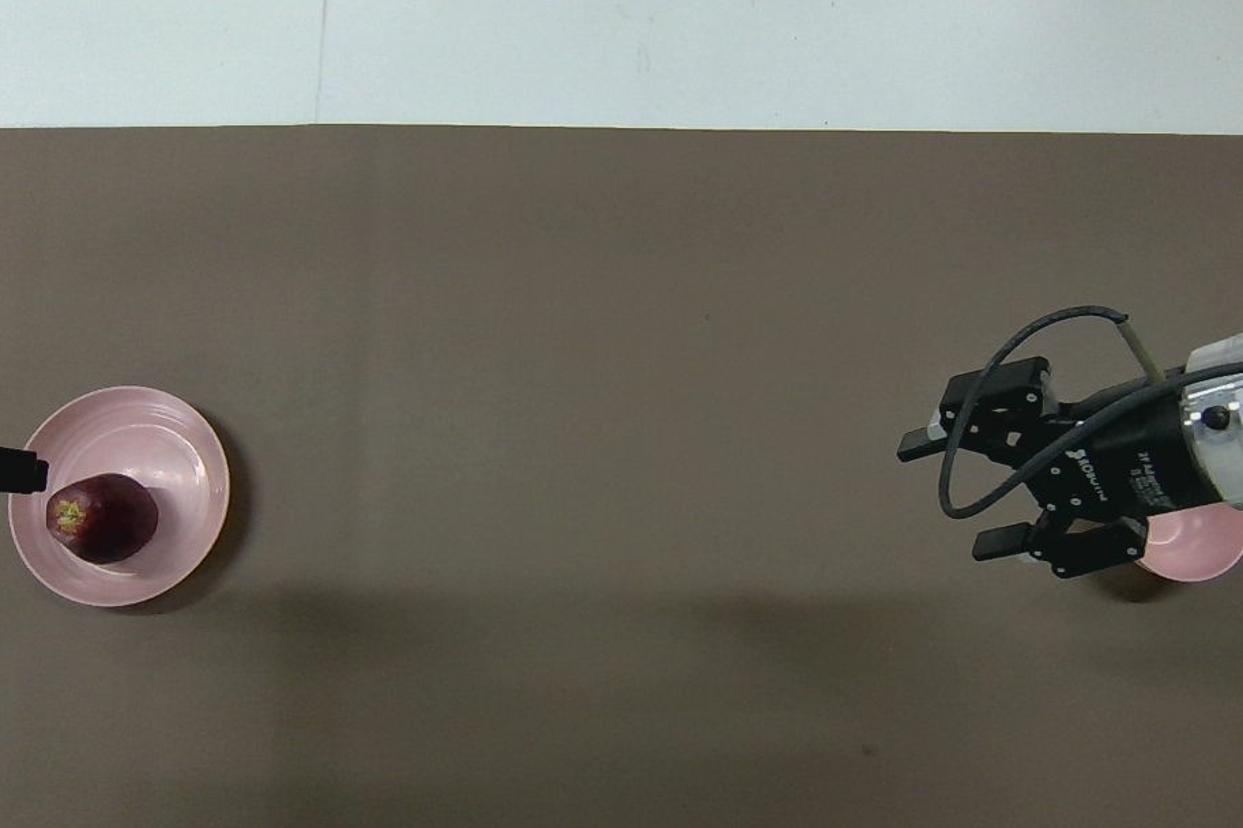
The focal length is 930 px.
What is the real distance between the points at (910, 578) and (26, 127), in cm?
97.8
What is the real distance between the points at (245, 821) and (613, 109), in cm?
75.0
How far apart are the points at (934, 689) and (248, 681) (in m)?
0.624
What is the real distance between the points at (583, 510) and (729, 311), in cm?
23.8
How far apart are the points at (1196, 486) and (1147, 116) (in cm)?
62.7
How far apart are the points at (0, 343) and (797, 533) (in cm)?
78.5
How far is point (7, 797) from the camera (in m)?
0.825
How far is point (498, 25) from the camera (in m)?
0.945
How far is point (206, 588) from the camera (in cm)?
85.5
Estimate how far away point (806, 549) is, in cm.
88.0
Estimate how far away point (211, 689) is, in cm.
84.8
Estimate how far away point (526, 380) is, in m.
0.894
